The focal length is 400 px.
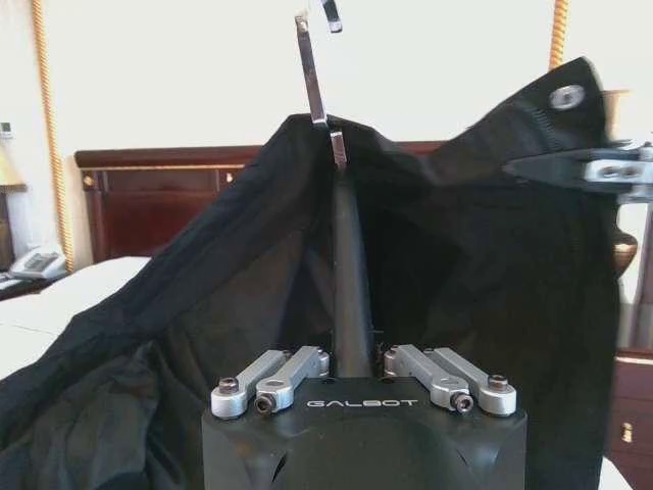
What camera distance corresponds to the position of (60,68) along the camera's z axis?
198.1 centimetres

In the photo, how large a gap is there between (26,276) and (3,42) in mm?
1210

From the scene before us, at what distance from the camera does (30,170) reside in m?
2.13

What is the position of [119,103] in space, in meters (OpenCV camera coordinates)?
(-1.018, -0.715, 1.940)

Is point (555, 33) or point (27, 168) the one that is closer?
point (555, 33)

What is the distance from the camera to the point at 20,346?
3.291ft

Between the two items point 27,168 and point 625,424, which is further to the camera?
point 27,168

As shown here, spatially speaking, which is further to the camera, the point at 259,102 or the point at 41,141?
the point at 41,141

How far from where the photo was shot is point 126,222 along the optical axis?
6.576 feet

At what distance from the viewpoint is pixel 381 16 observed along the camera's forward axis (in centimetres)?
161.2

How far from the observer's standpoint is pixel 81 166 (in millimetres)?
1957

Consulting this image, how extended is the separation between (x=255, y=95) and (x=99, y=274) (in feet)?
3.35

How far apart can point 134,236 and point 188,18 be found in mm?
1055

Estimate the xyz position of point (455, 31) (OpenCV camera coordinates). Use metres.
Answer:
(0.495, -0.859, 1.562)

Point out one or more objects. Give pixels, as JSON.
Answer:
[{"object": "black clothes hanger", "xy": [347, 256]}]

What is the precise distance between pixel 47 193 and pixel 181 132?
0.88 metres

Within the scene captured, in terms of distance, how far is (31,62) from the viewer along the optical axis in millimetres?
2014

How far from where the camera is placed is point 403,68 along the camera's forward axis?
1629 mm
